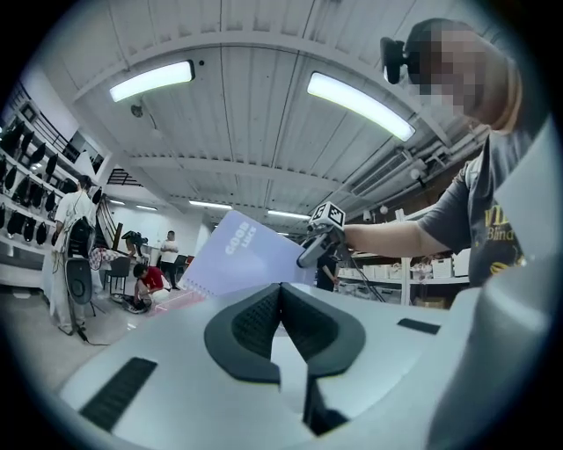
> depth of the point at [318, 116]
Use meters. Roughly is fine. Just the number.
1.3
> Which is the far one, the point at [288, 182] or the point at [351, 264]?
point at [351, 264]
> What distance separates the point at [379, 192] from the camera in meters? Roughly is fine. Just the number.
2.2
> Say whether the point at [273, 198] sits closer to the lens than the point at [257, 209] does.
yes
